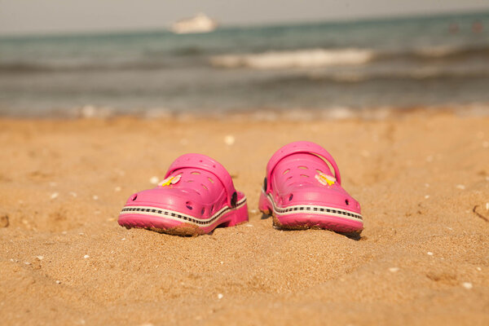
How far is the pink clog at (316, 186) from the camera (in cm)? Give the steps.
Edge pixels: (258, 205), (360, 205)
Real size: about 9.9 cm
Size in pixels = 360 - 258 = 102 px
Focal length: about 1110 px
Distance = focal length * real size / size in pixels = 1110 * 9.9 / 102 = 107.7 cm
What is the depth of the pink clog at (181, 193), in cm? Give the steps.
Edge pixels: (118, 216), (248, 216)
Real size: about 12.8 cm
Size in pixels = 248 - 118 = 130 px
Distance = focal length * real size / size in pixels = 1110 * 12.8 / 130 = 109.3 cm
